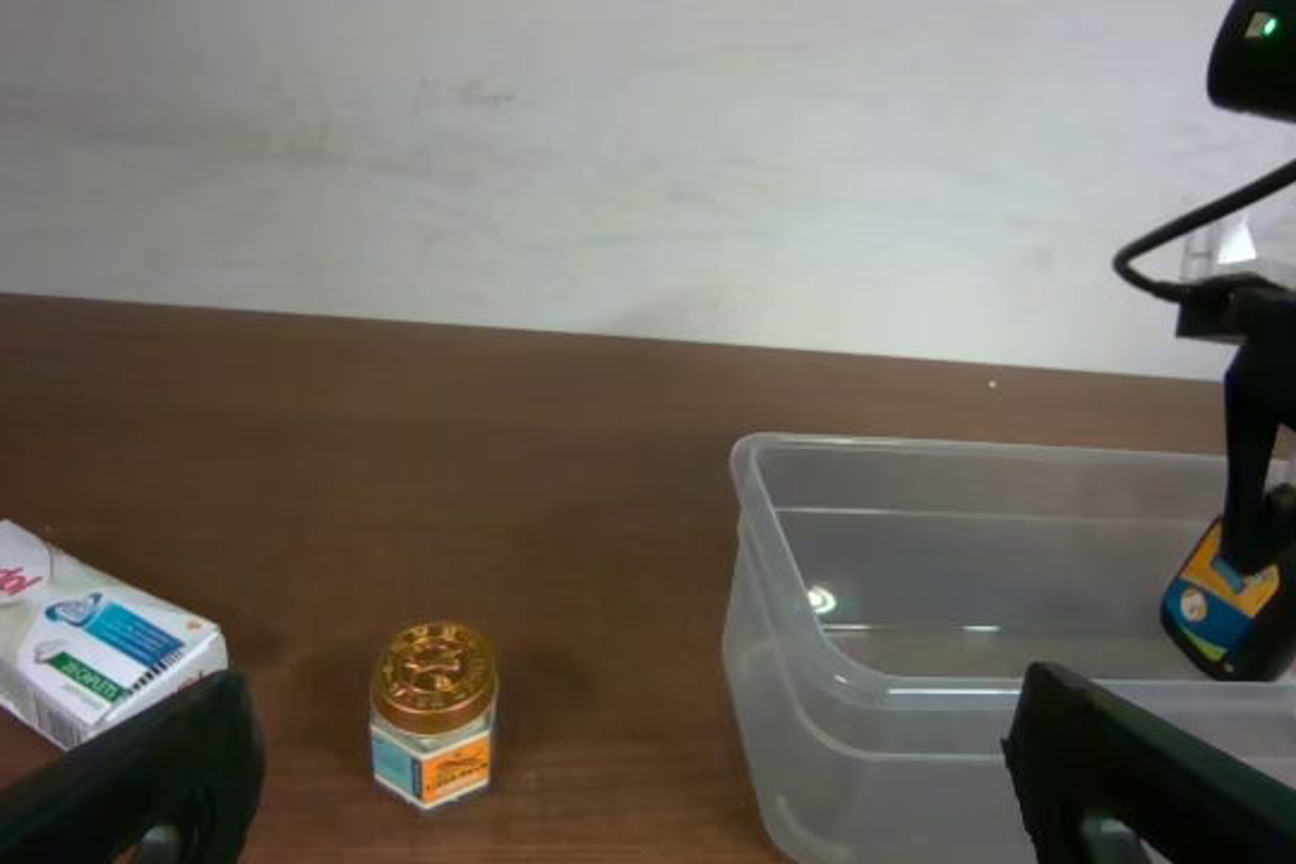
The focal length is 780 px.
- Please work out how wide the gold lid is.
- 1.5 in wide.
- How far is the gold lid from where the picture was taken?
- Its depth is about 9.6 in.
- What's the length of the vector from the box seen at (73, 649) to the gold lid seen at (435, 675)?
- That's roughly 4.9 in.
